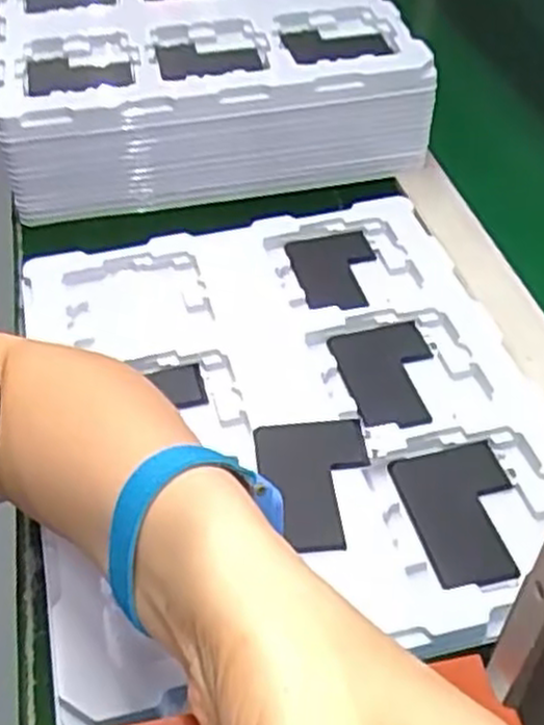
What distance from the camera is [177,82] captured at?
0.572m

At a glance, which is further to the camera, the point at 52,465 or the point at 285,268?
the point at 285,268

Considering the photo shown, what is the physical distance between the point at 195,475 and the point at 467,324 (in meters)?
0.293

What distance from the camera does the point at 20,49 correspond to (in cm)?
61.0

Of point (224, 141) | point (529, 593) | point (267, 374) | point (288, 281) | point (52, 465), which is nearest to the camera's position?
point (529, 593)

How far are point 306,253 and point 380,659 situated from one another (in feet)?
1.322

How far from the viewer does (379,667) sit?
19.0 centimetres

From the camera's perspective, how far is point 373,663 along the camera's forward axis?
19.1 centimetres

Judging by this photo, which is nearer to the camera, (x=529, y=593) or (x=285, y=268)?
(x=529, y=593)

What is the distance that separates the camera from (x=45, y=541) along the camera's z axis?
0.403 metres

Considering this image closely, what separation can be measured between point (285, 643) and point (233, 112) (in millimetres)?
460

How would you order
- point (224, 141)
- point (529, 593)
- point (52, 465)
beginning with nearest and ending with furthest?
point (529, 593) < point (52, 465) < point (224, 141)

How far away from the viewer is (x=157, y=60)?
605 mm

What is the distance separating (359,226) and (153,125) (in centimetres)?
16.4

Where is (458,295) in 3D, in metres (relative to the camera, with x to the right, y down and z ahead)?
(0.118, -0.042, 0.518)

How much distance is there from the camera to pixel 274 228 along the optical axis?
567mm

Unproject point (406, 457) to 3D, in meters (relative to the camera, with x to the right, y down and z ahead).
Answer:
(0.072, 0.051, 0.439)

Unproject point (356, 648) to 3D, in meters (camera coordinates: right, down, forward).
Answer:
(0.020, 0.068, 0.193)

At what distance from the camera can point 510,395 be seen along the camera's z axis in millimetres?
460

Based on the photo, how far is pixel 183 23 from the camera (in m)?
0.663

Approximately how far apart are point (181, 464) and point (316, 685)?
0.321ft

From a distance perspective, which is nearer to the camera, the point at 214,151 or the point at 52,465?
the point at 52,465

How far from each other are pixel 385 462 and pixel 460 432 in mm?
46
